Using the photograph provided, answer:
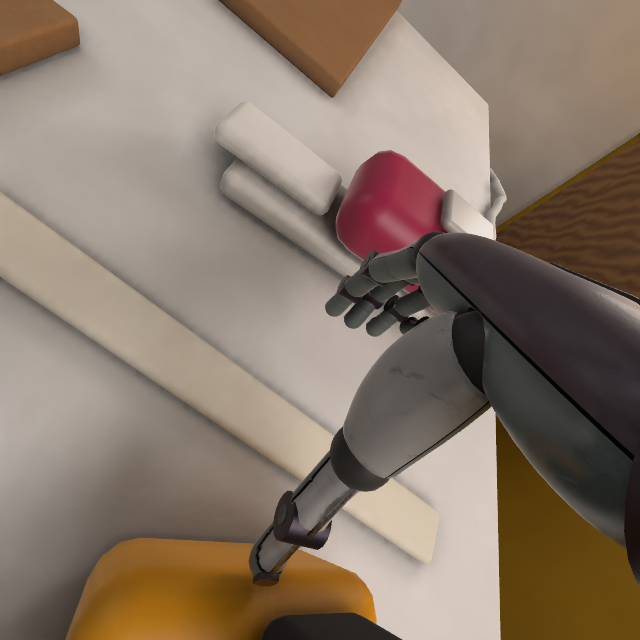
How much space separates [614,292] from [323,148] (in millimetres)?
448

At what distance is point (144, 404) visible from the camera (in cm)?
21.8

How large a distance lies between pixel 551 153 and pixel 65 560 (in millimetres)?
2287

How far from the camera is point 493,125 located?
5.452 ft

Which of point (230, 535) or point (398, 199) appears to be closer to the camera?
point (230, 535)

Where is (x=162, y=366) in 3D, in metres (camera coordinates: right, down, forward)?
(-0.111, 0.033, 0.221)

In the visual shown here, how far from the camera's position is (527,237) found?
93.4 centimetres

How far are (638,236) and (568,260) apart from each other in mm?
130

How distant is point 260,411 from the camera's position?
243 millimetres

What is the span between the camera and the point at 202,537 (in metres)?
0.205

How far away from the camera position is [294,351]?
0.294 m

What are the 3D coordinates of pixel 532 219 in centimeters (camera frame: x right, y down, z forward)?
(64.8, -30.6, 95.7)

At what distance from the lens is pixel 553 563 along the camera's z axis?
0.953 meters

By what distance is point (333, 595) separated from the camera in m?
0.143

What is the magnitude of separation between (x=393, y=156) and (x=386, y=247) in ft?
0.333

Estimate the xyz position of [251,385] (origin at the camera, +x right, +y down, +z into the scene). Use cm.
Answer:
(-5.4, 5.2, 24.7)

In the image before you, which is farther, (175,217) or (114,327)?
(175,217)

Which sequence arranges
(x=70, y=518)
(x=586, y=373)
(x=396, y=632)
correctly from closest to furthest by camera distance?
1. (x=586, y=373)
2. (x=70, y=518)
3. (x=396, y=632)

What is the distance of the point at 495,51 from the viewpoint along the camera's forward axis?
1.442 metres

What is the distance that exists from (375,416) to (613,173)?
3.562 ft

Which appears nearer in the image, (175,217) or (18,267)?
(18,267)

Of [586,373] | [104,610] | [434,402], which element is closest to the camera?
[586,373]

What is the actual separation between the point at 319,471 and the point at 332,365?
0.651 feet
